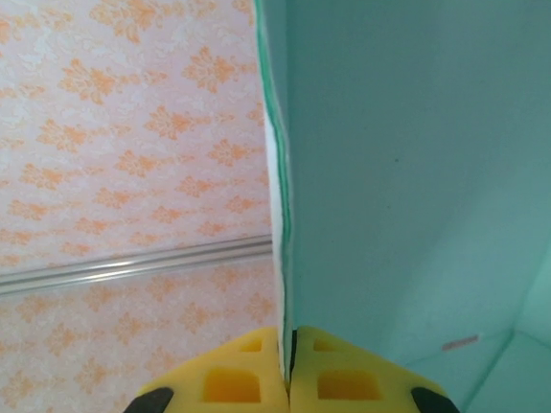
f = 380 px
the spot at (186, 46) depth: 14 inches
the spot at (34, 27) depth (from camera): 13 inches
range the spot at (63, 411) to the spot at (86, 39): 24 inches
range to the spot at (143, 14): 13 inches
